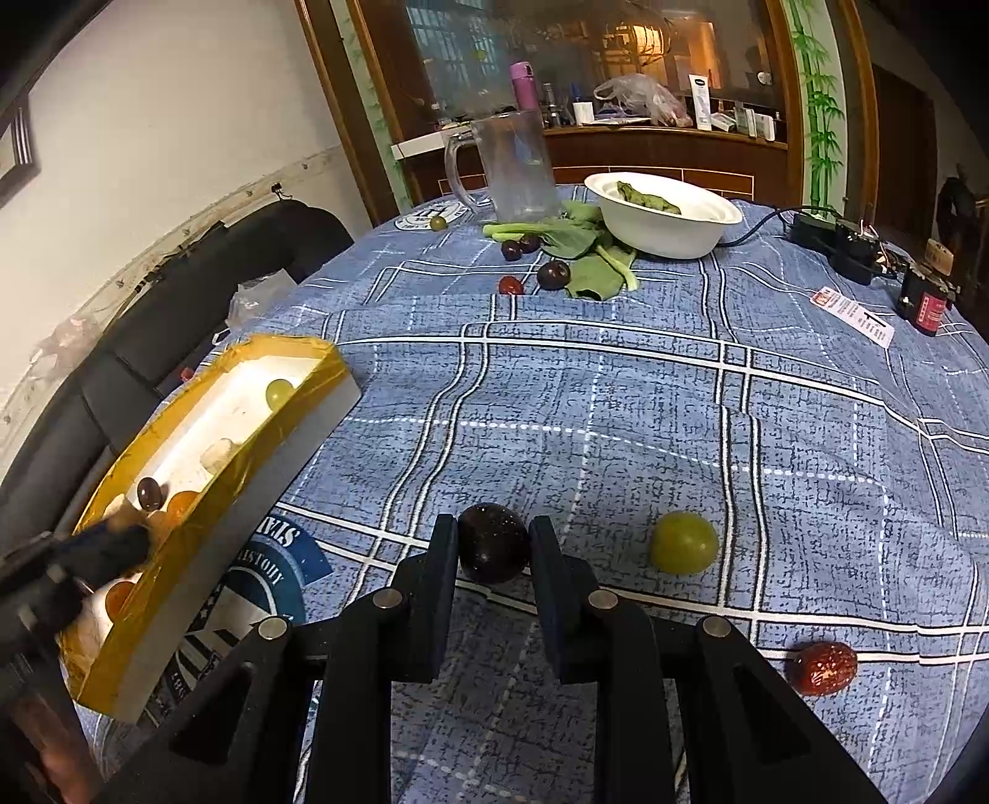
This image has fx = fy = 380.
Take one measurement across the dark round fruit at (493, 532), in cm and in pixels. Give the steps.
True span ≈ 2.6 cm
Edges: (493, 504), (493, 583)
Span in the image = 583 - 504 = 79 px
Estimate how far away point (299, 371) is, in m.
0.26
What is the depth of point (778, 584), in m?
0.11
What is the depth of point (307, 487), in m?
0.20
